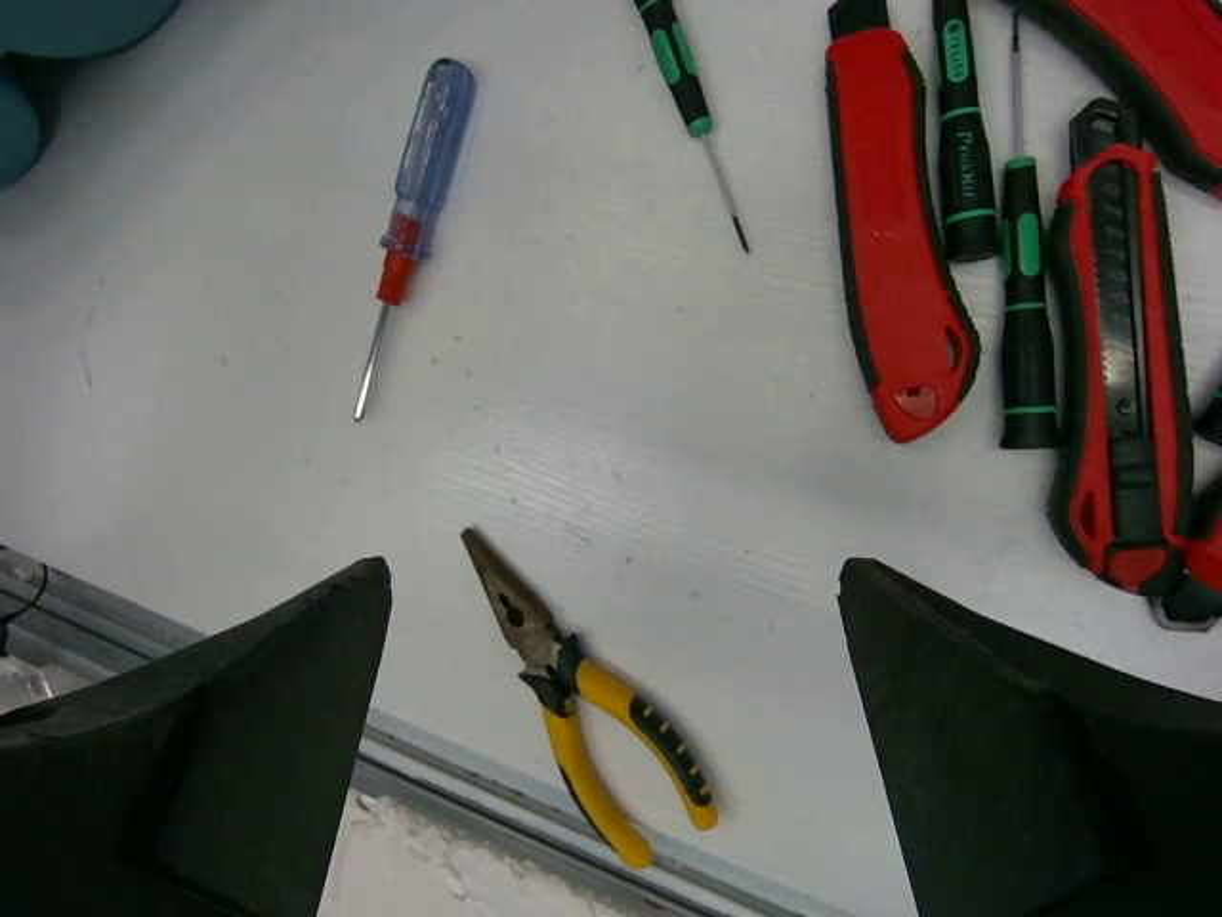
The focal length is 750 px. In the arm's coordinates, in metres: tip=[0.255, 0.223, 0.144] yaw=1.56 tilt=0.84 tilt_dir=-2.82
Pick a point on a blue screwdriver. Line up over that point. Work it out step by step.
Blue screwdriver: pixel (443, 113)
Where the gripper would land: (747, 498)
Error right in the picture: about -0.123 m
Error up in the picture: about 0.158 m
Picture right, in the arm's axes = (cos(yaw), sin(yaw)) = (cos(1.56), sin(1.56)) = (0.011, 1.000)
Picture up, in the arm's axes = (-sin(yaw), cos(yaw)) = (-1.000, 0.011)
Move = error right * picture right + error up * picture up = -0.123 * (0.011, 1.000) + 0.158 * (-1.000, 0.011) = (-0.159, -0.121) m
Target = tip + move = (0.255, 0.223) + (-0.159, -0.121) = (0.096, 0.102) m
Distance to move = sqrt((-0.159)^2 + (-0.121)^2) = 0.200 m
Already lined up (within 0.02 m)? 0.200 >= 0.02, so no
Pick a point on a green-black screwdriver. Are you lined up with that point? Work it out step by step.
Green-black screwdriver: pixel (663, 27)
Where the gripper would land: (747, 498)
Error right in the picture: about -0.029 m
Error up in the picture: about 0.177 m
Picture right, in the arm's axes = (cos(yaw), sin(yaw)) = (cos(1.56), sin(1.56)) = (0.011, 1.000)
Picture up, in the arm's axes = (-sin(yaw), cos(yaw)) = (-1.000, 0.011)
Move = error right * picture right + error up * picture up = -0.029 * (0.011, 1.000) + 0.177 * (-1.000, 0.011) = (-0.177, -0.027) m
Target = tip + move = (0.255, 0.223) + (-0.177, -0.027) = (0.078, 0.196) m
Distance to move = sqrt((-0.177)^2 + (-0.027)^2) = 0.179 m
Lined up (within 0.02 m)? 0.179 >= 0.02, so no
